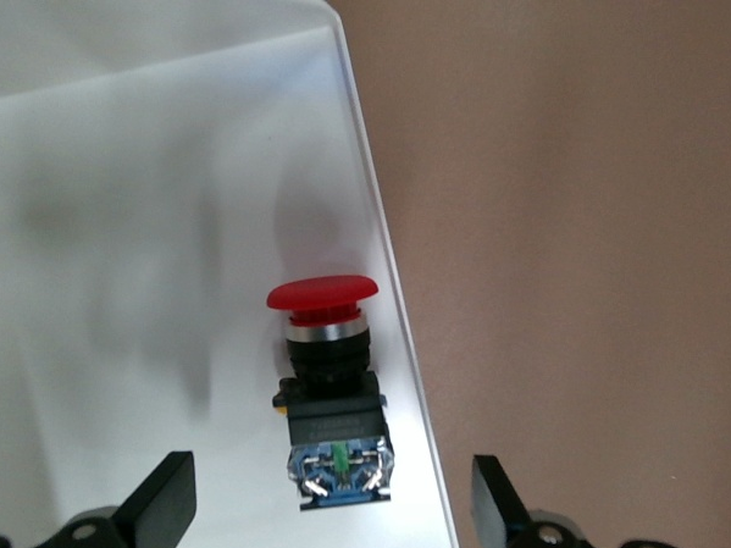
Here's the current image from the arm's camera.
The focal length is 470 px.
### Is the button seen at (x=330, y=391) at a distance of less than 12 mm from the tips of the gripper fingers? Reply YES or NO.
NO

